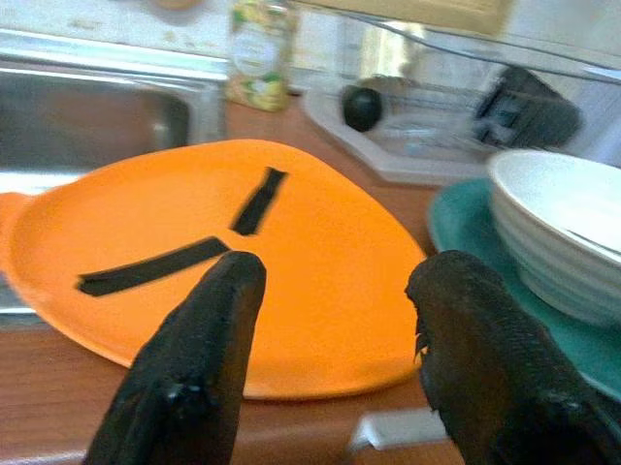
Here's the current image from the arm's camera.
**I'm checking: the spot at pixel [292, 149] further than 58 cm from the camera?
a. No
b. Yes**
a.

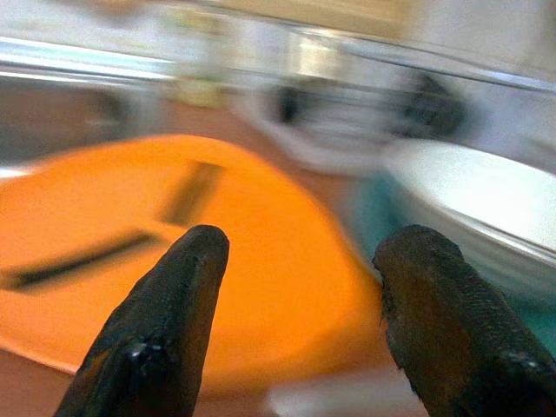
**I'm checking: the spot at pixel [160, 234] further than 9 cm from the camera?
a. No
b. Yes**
b.

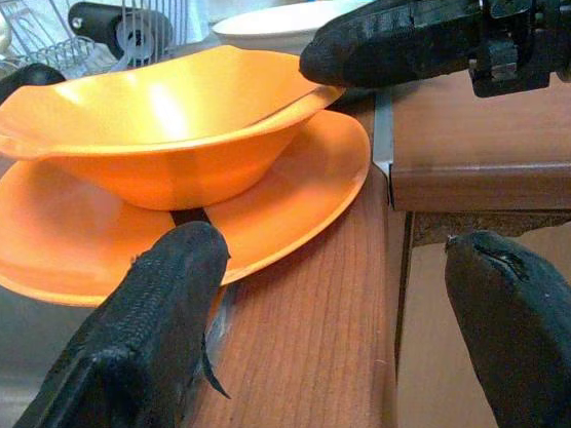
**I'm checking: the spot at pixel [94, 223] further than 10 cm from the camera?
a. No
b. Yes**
b.

